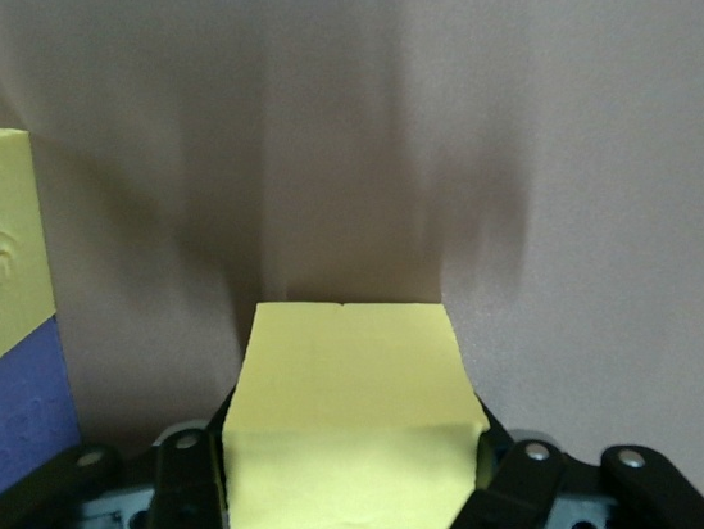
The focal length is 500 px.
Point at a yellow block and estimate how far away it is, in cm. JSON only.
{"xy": [354, 423], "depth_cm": 11.1}
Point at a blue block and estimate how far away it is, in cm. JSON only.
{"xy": [23, 406], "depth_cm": 15.5}
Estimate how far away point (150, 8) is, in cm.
13.8
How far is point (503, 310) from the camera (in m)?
0.172
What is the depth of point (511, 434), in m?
0.122
